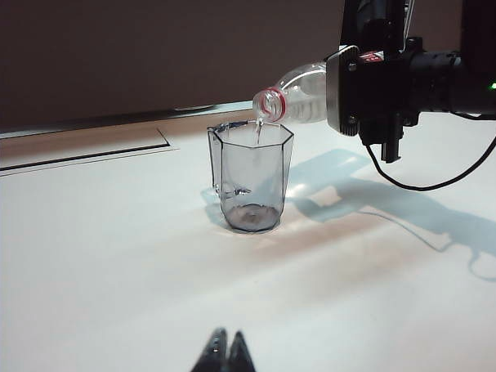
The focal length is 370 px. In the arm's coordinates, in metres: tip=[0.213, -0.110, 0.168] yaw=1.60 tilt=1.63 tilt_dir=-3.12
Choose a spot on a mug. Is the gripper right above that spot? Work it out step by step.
Mug: at (250, 175)
Where the gripper would land: below the image
Error right in the image: about -0.008 m
Error up in the image: about 0.270 m
Image right, in the arm's axes = (cos(yaw), sin(yaw)) = (cos(1.60), sin(1.60)) = (-0.029, 1.000)
Image up, in the arm's axes = (-sin(yaw), cos(yaw)) = (-1.000, -0.029)
Move = error right * image right + error up * image up = -0.008 * (-0.029, 1.000) + 0.270 * (-1.000, -0.029) = (-0.270, -0.016) m
Target = tip + move = (0.213, -0.110) + (-0.270, -0.016) = (-0.057, -0.126) m
Distance to move = sqrt((-0.270)^2 + (-0.016)^2) = 0.270 m
Lined up (within 0.02 m)? 0.270 >= 0.02, so no
